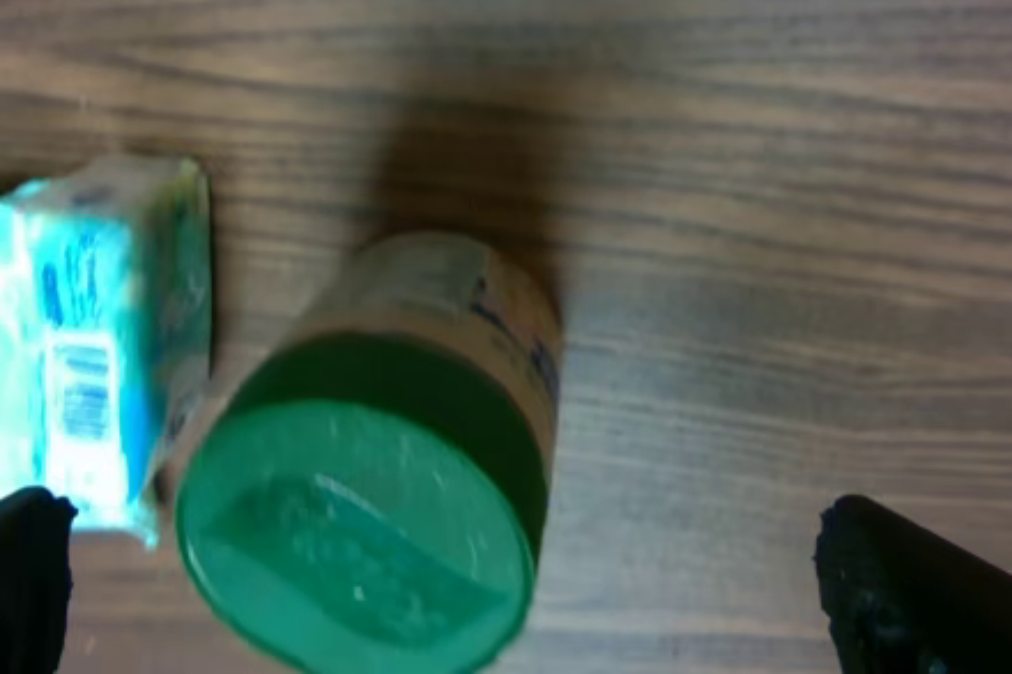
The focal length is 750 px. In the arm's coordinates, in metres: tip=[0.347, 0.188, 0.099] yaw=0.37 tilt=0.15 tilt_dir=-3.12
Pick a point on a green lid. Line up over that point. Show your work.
Green lid: at (364, 481)
Spot straight below the gripper: (501, 336)
Error right in the image ~ -0.019 m
Error up in the image ~ -0.013 m
Image right, in the arm's axes = (cos(yaw), sin(yaw)) = (cos(0.37), sin(0.37)) = (0.932, 0.362)
Image up, in the arm's axes = (-sin(yaw), cos(yaw)) = (-0.362, 0.932)
Move = error right * image right + error up * image up = -0.019 * (0.932, 0.362) + (-0.013) * (-0.362, 0.932) = (-0.013, -0.019) m
Goal = tip + move = (0.347, 0.188) + (-0.013, -0.019) = (0.334, 0.169) m
Distance to move = sqrt((-0.013)**2 + (-0.019)**2) = 0.023 m
Lined up before the move (within 0.02 m)? 0.023 >= 0.02, so no
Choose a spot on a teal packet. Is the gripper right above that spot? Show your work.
Teal packet: at (33, 293)
Spot straight below the gripper: (501, 336)
Error right in the image ~ -0.102 m
Error up in the image ~ 0.001 m
Image right, in the arm's axes = (cos(yaw), sin(yaw)) = (cos(0.37), sin(0.37)) = (0.932, 0.362)
Image up, in the arm's axes = (-sin(yaw), cos(yaw)) = (-0.362, 0.932)
Move = error right * image right + error up * image up = -0.102 * (0.932, 0.362) + 0.001 * (-0.362, 0.932) = (-0.095, -0.036) m
Goal = tip + move = (0.347, 0.188) + (-0.095, -0.036) = (0.252, 0.152) m
Distance to move = sqrt((-0.095)**2 + (-0.036)**2) = 0.102 m
Lined up (within 0.02 m)? 0.102 >= 0.02, so no
